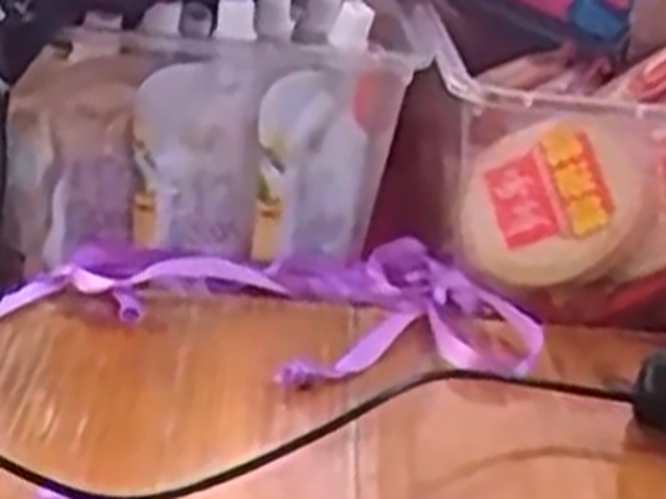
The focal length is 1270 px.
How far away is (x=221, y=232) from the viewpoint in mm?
589

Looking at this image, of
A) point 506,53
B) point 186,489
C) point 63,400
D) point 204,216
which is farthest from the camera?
point 506,53

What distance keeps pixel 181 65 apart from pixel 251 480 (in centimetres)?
22.7

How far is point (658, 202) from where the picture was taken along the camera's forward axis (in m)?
0.572

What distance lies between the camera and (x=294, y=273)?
0.586 m

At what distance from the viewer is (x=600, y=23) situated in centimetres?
75.8

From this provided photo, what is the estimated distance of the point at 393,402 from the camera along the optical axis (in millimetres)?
431

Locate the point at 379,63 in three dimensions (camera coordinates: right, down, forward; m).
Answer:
(0.020, -0.081, 0.562)

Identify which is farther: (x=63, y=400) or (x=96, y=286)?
(x=96, y=286)

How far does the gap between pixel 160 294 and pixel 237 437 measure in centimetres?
12.4

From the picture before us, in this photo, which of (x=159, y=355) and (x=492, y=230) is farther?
(x=492, y=230)

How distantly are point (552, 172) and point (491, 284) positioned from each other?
60 mm

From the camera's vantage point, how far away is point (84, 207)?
585 mm

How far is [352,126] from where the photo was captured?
608 mm

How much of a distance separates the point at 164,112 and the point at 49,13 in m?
0.072

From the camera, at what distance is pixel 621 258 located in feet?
1.861

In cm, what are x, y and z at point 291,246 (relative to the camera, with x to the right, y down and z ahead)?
(-1.9, -0.2, 59.0)

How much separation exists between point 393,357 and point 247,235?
123mm

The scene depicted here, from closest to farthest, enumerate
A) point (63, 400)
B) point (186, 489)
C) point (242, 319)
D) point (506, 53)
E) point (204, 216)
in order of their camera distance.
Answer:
point (186, 489) < point (63, 400) < point (242, 319) < point (204, 216) < point (506, 53)

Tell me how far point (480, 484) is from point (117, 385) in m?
0.135

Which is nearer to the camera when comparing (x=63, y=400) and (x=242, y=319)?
(x=63, y=400)

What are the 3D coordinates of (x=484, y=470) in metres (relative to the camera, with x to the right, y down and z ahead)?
(0.052, 0.077, 0.442)

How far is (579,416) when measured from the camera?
1.557ft
